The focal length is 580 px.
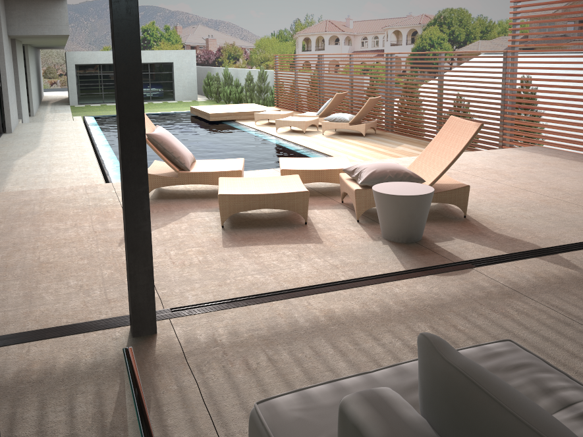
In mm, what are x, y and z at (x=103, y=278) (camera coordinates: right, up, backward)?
(-1239, -395, -3865)

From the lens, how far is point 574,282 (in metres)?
3.71

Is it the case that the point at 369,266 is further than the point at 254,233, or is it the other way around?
the point at 254,233

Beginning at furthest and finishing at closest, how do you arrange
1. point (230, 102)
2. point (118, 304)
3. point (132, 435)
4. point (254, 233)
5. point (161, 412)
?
point (230, 102), point (254, 233), point (118, 304), point (161, 412), point (132, 435)

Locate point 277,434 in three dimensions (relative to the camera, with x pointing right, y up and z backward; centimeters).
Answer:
(-4, -60, -169)

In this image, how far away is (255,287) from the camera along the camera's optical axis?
370cm

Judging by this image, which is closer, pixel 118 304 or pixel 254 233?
pixel 118 304

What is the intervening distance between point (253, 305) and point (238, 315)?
15cm

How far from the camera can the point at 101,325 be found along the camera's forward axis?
3.17 metres

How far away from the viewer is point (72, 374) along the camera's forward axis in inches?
107

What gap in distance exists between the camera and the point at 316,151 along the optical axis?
34.3ft

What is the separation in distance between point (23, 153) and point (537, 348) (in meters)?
10.1

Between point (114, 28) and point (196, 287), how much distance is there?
1.73m

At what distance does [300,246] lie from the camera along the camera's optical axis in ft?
14.6

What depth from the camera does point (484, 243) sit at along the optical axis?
4503 millimetres

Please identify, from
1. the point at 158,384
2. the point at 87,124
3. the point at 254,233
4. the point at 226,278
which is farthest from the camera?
the point at 87,124

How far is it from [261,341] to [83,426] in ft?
3.11

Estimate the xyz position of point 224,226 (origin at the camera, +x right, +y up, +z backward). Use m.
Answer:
(-0.57, -0.07, -4.98)

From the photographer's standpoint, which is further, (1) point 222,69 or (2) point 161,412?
(1) point 222,69

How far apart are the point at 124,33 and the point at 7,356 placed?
5.43ft

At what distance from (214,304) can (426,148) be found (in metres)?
3.06

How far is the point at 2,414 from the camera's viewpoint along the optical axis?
7.92 feet

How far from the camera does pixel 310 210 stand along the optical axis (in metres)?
5.44
